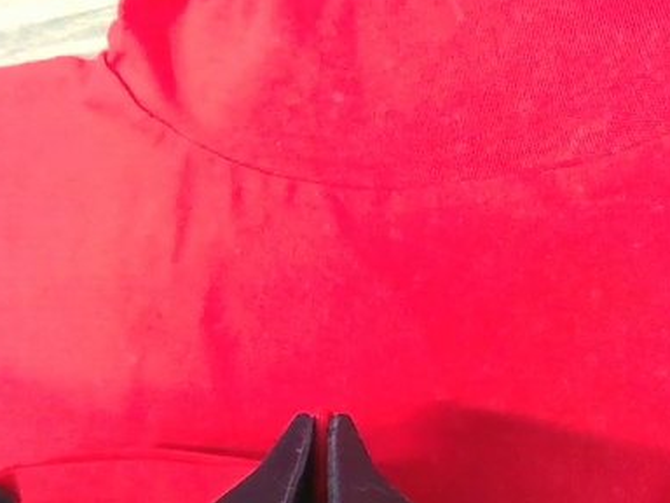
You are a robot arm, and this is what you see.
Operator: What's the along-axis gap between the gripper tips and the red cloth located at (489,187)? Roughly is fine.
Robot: 6 cm.
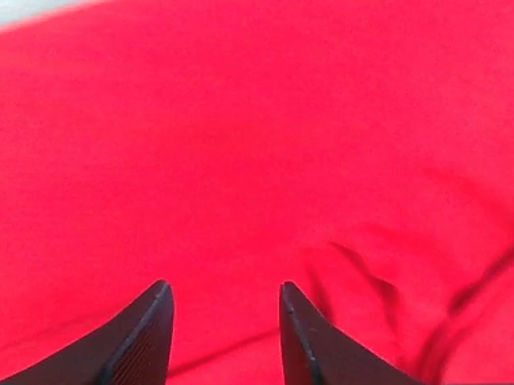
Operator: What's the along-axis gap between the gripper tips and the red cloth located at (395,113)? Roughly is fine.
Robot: 9 cm.
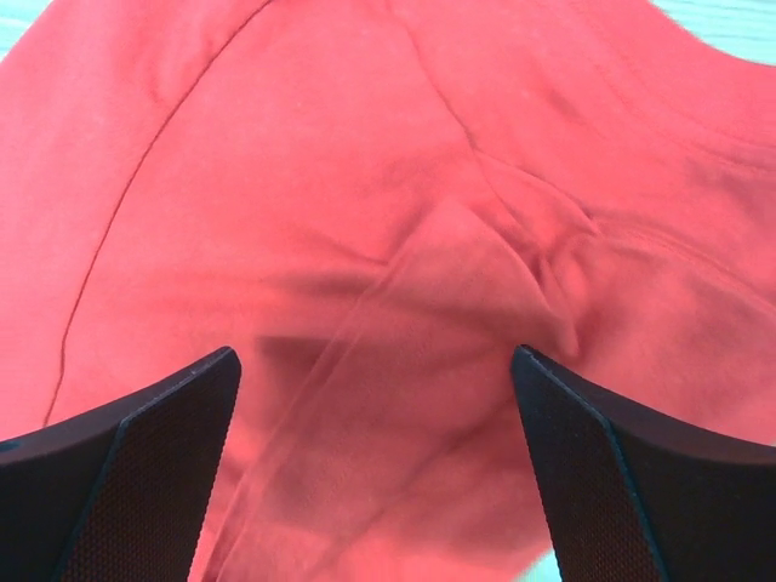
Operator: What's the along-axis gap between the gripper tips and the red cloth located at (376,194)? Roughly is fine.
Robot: 5 cm.
